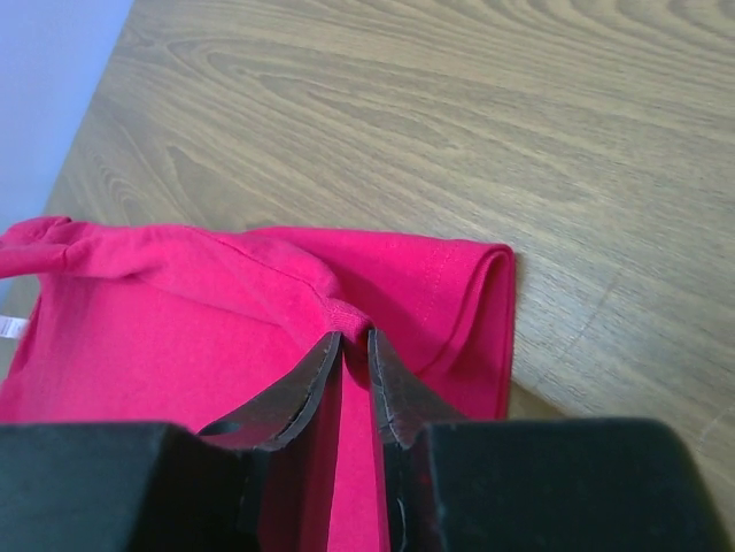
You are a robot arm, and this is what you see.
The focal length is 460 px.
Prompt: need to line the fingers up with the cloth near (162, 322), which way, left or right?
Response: Left

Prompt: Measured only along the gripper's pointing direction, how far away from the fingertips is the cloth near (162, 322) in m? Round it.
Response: Around 0.12 m

